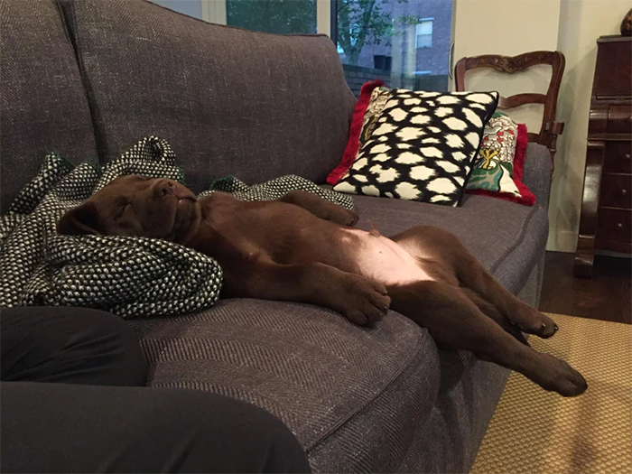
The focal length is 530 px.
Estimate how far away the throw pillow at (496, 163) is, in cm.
207.2
